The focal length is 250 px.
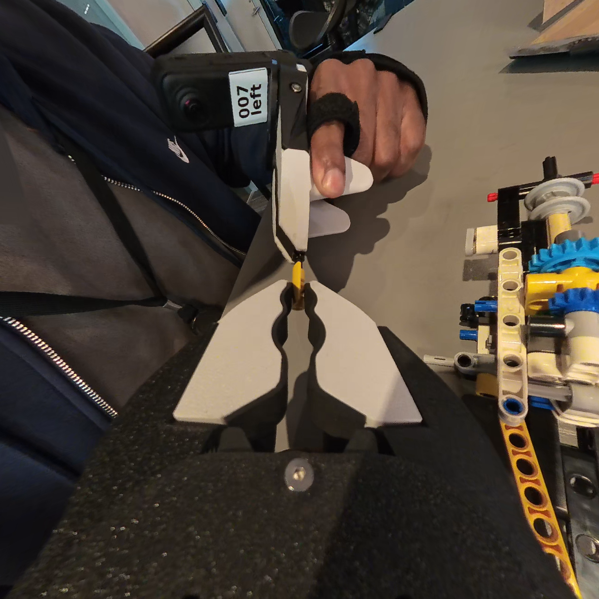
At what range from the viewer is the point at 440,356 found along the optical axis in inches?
5.52

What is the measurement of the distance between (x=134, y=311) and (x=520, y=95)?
367mm

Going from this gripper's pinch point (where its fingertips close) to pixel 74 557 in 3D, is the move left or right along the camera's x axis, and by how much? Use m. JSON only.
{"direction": "left", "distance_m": 0.035}

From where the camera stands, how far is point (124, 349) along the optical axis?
20.6cm

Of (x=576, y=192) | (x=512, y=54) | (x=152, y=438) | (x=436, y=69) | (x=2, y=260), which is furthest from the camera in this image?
(x=436, y=69)

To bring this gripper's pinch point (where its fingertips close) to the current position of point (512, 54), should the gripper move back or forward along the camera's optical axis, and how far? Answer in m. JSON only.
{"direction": "forward", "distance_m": 0.072}

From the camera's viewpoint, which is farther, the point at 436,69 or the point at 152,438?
the point at 436,69

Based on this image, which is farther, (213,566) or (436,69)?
(436,69)

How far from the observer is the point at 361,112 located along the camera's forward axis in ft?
0.551

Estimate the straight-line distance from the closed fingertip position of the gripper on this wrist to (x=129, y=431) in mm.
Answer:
102

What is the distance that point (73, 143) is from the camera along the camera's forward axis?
20.6 cm

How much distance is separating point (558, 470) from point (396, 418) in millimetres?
75

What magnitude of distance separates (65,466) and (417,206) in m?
0.320

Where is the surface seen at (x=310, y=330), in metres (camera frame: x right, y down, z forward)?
(0.005, 0.013, 0.107)

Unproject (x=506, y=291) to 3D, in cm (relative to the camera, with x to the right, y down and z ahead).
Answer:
(8.5, -0.3, 10.3)

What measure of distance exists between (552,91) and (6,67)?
39.8 centimetres

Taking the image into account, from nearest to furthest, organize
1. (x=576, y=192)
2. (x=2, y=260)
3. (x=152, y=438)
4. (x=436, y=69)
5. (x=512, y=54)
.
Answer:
(x=152, y=438)
(x=576, y=192)
(x=2, y=260)
(x=512, y=54)
(x=436, y=69)

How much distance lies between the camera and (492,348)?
122 mm

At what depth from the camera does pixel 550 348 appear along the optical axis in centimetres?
8.6

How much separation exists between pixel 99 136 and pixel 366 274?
26.5 cm

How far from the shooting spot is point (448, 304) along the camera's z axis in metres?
0.152

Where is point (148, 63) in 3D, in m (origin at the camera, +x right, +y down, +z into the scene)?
(-0.172, -0.269, 0.286)

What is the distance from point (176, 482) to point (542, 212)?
164 millimetres

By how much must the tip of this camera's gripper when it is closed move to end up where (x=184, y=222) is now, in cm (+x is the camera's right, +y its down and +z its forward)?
(-12.0, -7.2, 11.9)

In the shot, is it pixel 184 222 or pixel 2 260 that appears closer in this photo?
pixel 2 260

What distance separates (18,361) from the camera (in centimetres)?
15.8

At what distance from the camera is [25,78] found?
0.653 feet
